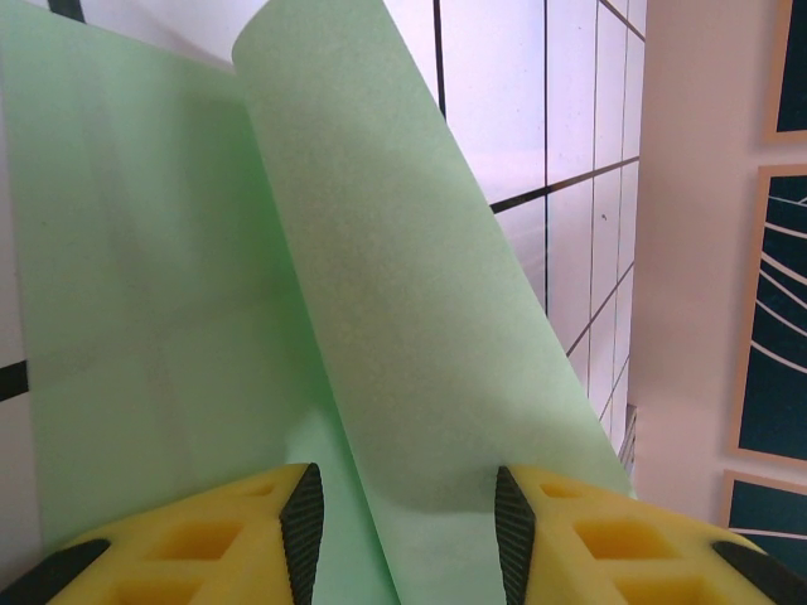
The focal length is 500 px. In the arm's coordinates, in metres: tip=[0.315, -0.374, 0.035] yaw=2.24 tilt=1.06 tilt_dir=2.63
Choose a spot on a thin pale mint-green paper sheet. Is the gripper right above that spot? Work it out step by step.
Thin pale mint-green paper sheet: pixel (455, 385)
Going straight down, the gripper lands at: (408, 487)
Offset right in the picture ≈ 0.001 m
Offset up in the picture ≈ 0.021 m
Picture right, in the arm's axes = (cos(yaw), sin(yaw)) = (cos(2.24), sin(2.24)) = (-0.620, 0.784)
Picture up, in the arm's axes = (-sin(yaw), cos(yaw)) = (-0.784, -0.620)
Move = offset right · picture right + offset up · picture up = 0.001 · (-0.620, 0.784) + 0.021 · (-0.784, -0.620) = (-0.017, -0.012) m
Target = tip + move = (0.315, -0.374) + (-0.017, -0.012) = (0.298, -0.386) m
Length of the move = √((-0.017)² + (-0.012)²) = 0.021 m
Lined up (within 0.02 m)? 0.021 ≥ 0.02, so no
